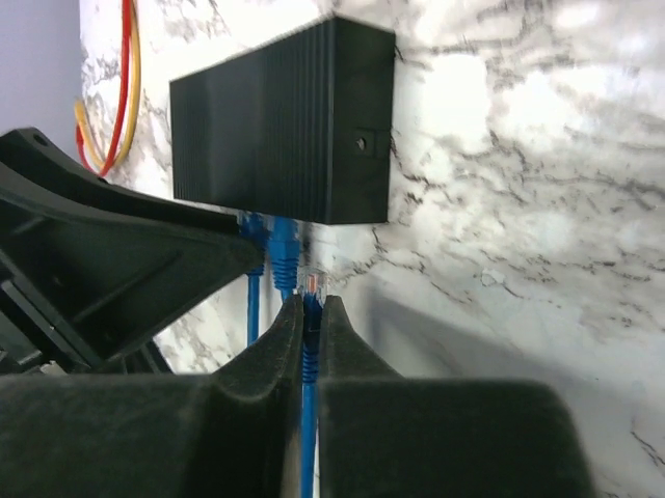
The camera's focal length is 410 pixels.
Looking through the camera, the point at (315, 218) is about 5 inches away.
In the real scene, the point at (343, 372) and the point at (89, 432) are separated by 2 inches, point to point.
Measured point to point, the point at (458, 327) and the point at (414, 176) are 2 inches apart.
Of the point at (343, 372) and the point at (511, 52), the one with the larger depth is the point at (511, 52).
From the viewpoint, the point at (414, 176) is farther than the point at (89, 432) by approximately 4 inches.
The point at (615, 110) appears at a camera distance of 4 inches.
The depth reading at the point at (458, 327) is 5 inches.
